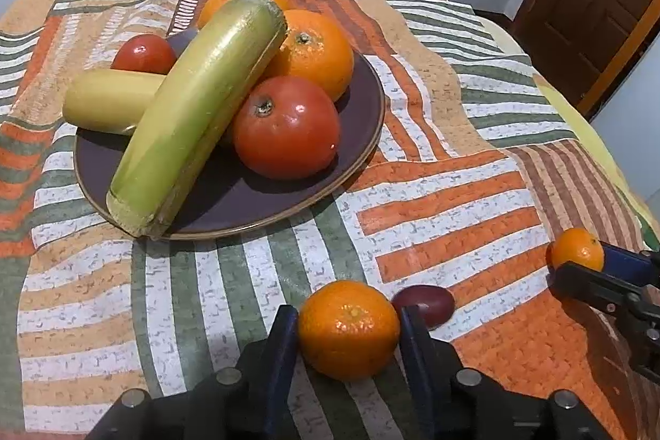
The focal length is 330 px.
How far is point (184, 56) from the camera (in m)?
0.112
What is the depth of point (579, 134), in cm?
28.3
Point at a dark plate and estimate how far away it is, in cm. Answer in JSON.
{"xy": [229, 200], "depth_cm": 15.0}
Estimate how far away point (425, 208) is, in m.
0.164
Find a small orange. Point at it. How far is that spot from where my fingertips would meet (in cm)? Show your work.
Where the fingertips would meet: at (350, 316), depth ≈ 13.1 cm
Small orange: at (348, 324), depth ≈ 10.3 cm
Forward = object depth - fingertip depth = 10.3 - 13.1 = -2.8 cm
Right of the fingertips ≈ 0.0 cm
Down from the fingertips ≈ -0.5 cm
Total distance = √(forward² + right² + down²) = √((-2.8)² + 0.0² + (-0.5)²) = 2.8 cm
